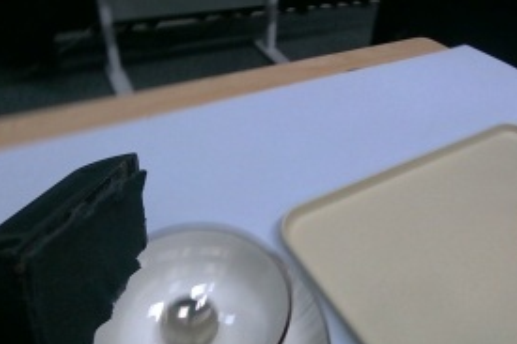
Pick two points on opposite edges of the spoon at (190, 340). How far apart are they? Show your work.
Actual size: about 2.7 cm
Edge pixels: (166, 340), (211, 340)
Size in the image = 211 - 166 = 45 px
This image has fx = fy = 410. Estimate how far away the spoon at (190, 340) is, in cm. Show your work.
Distance from the camera = focal length * actual size / size in the image = 410 * 2.7 / 45 = 24.6 cm
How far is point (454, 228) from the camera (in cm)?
39.1
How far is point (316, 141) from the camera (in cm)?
48.5
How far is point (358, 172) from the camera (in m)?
0.448
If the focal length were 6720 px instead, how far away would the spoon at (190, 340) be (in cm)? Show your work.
Distance from the camera = focal length * actual size / size in the image = 6720 * 2.7 / 45 = 403.2 cm
